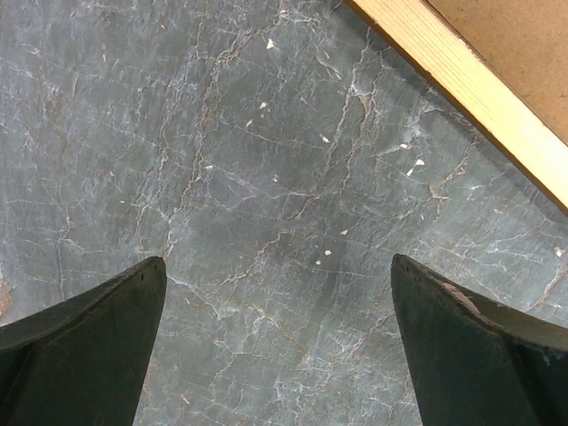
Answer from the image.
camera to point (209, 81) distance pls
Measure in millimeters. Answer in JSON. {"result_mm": 181}
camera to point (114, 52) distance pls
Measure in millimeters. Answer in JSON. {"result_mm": 185}
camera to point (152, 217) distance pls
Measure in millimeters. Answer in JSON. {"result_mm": 208}
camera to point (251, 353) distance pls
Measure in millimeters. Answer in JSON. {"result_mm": 222}
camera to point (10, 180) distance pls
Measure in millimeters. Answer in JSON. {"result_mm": 218}
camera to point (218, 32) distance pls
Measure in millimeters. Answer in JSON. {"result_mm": 174}
